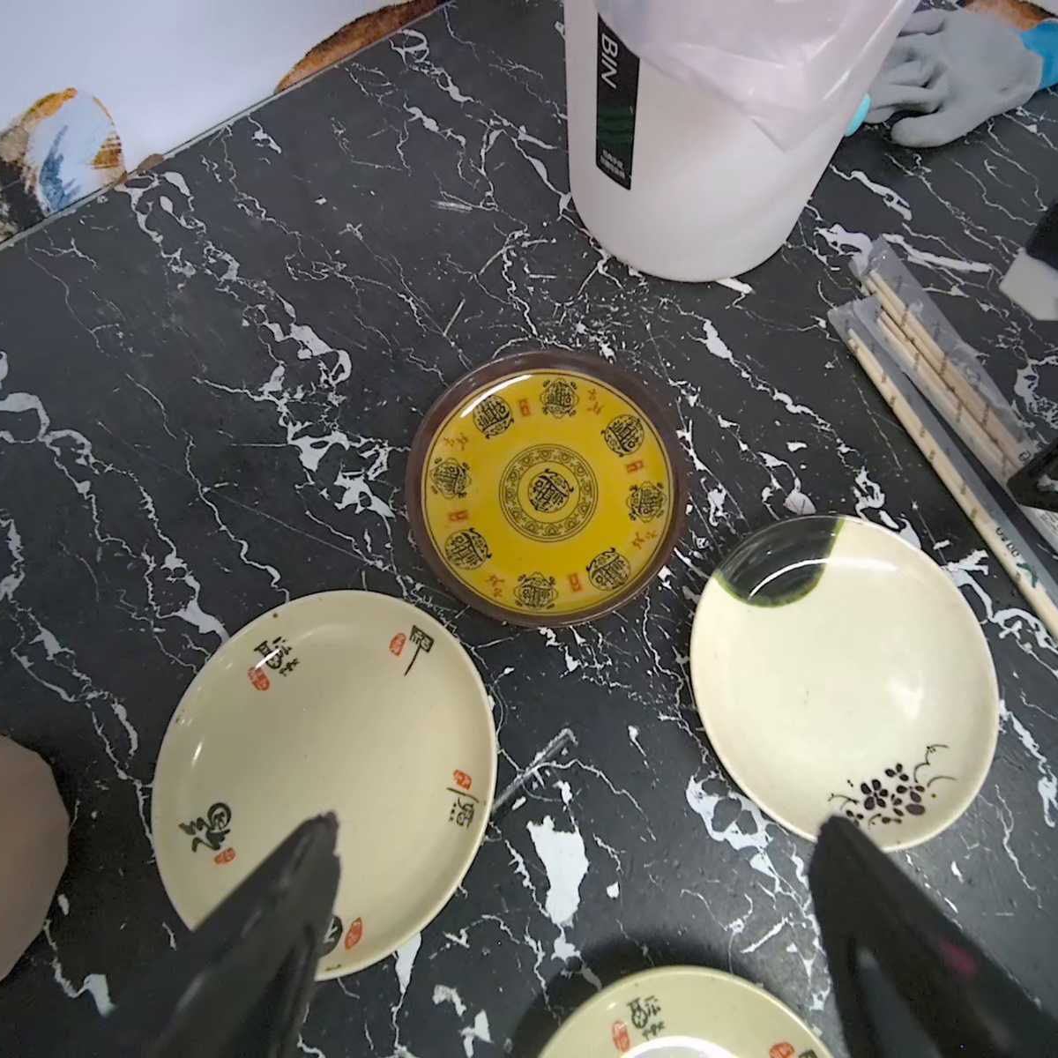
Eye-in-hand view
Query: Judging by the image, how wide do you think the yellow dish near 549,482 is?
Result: roughly 14.6cm
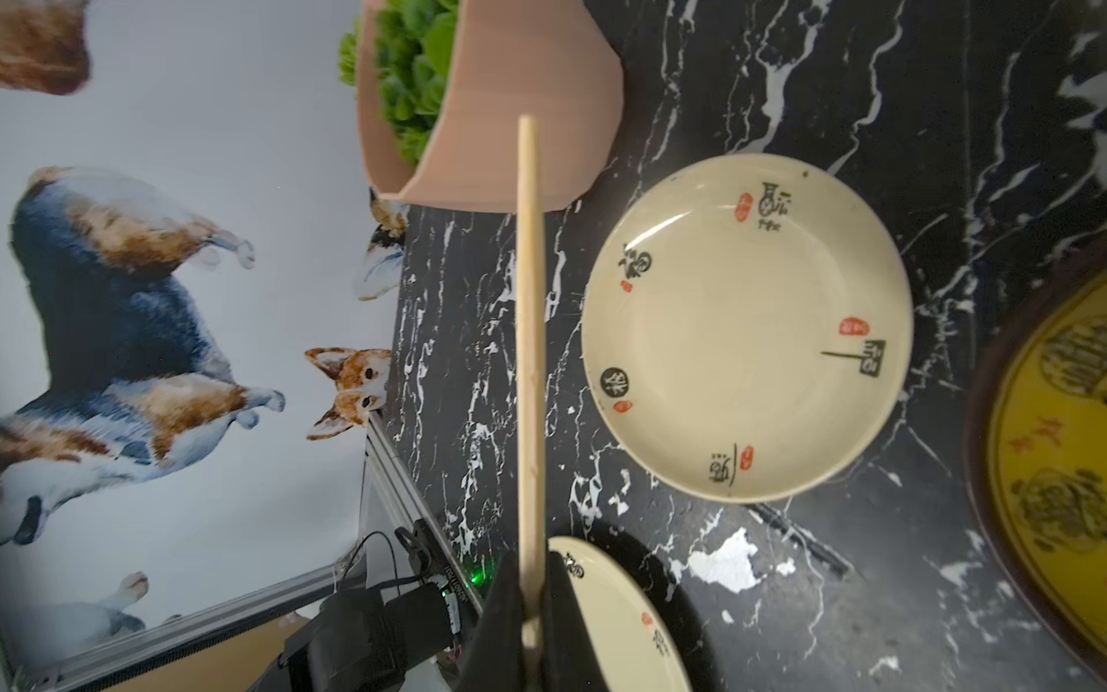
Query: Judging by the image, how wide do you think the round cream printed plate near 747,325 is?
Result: roughly 14.8cm
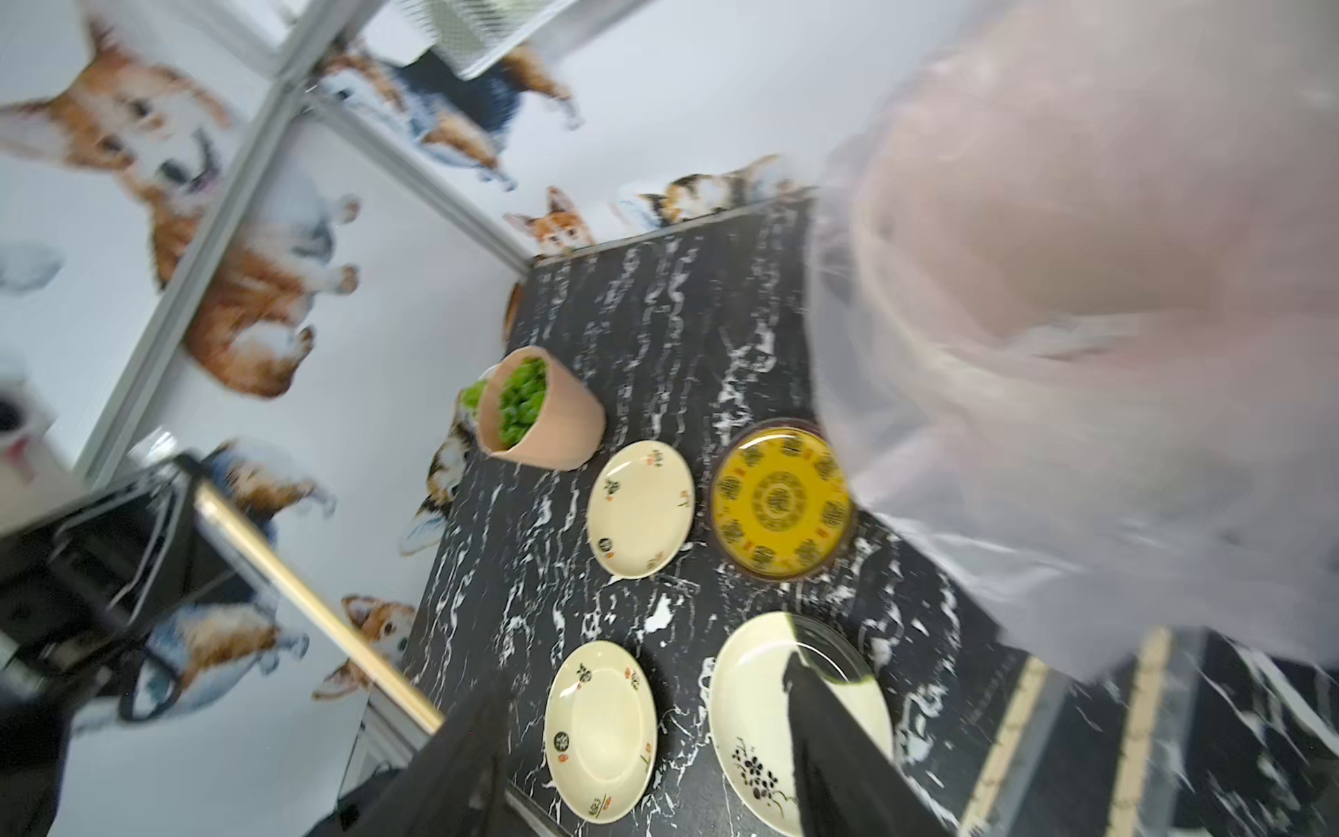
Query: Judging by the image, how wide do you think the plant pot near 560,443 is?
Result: roughly 16.5cm
